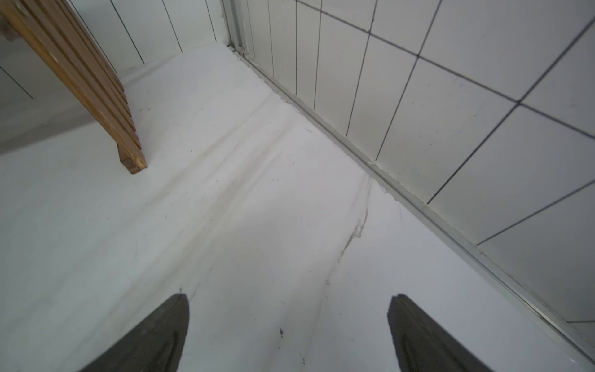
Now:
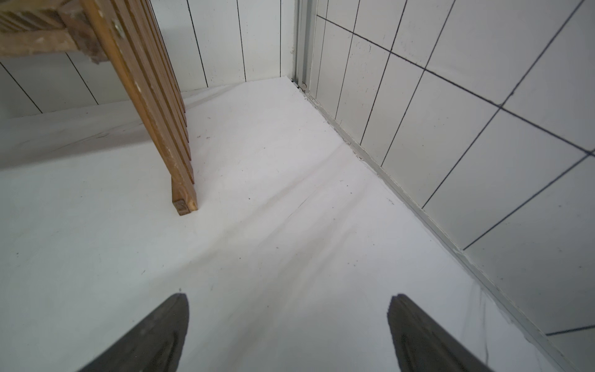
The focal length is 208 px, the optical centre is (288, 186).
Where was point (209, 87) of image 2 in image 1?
[145, 64]
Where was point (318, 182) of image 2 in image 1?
[249, 127]
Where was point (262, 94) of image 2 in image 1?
[198, 62]
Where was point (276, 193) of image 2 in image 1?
[214, 142]
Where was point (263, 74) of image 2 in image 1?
[198, 43]
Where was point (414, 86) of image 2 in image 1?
[318, 29]
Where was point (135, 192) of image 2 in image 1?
[89, 165]
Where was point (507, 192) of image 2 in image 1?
[388, 102]
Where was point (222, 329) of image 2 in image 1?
[176, 239]
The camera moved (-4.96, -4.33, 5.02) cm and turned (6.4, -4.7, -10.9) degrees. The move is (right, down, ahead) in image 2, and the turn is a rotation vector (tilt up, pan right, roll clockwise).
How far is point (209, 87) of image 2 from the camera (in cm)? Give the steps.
Same point in image 1: (145, 64)
Lens distortion: small, but non-square pixels can throw off triangulation
Estimated depth ≈ 39.3 cm
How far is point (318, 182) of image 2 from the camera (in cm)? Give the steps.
Same point in image 1: (249, 127)
Lens distortion: small
With the camera's turn undone = (249, 127) rotated by (-6.4, 4.7, 10.9) degrees = (276, 147)
Shift in x = 276 − 318 = -42 px
Pixels from centre = 276 − 288 = -12 px
Depth = (focal length × move right − pixels from centre × move ahead) ÷ shift = (208 × (-4.96) − (-12) × 5.02) ÷ (-42) = (-1031.68 − (-60.24)) ÷ (-42) = -971.44 ÷ (-42) = 23.1 cm
